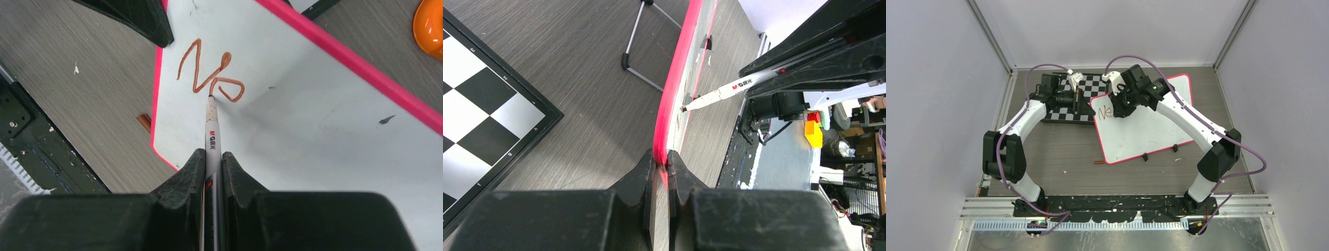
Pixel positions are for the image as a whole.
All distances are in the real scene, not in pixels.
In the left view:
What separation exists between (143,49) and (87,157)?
21.6 centimetres

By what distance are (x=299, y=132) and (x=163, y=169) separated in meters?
0.281

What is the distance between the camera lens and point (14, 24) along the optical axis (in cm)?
37.1

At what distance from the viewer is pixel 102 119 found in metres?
0.380

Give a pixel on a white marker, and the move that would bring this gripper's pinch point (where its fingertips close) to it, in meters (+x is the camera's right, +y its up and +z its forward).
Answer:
[212, 138], offset (-0.001, 0.011, -0.008)

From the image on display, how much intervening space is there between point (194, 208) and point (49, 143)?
1.433 ft

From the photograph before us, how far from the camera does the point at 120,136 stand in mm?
381

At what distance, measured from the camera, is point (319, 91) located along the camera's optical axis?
0.122 metres

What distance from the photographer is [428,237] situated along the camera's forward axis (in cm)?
15.1

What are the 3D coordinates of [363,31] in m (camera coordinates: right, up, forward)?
(0.199, 0.133, 0.307)

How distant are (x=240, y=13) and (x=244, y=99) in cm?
5.9

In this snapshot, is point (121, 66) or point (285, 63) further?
point (121, 66)

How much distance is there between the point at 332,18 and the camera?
30.9cm

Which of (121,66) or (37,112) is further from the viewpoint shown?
(37,112)

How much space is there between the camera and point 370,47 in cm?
31.0

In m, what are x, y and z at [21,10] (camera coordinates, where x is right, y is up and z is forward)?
(-0.321, 0.192, 0.365)

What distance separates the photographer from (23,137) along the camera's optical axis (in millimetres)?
401

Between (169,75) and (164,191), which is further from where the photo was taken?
(169,75)
